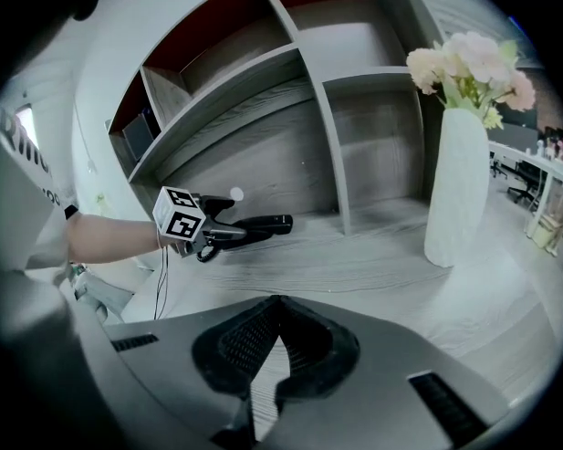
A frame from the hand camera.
distance from camera to pixel (253, 268): 11.0in
lens-to-pixel (387, 304) distance: 5.3in
camera depth of pixel (194, 153): 13.9in
sensor-to-pixel (338, 117) distance: 9.9in
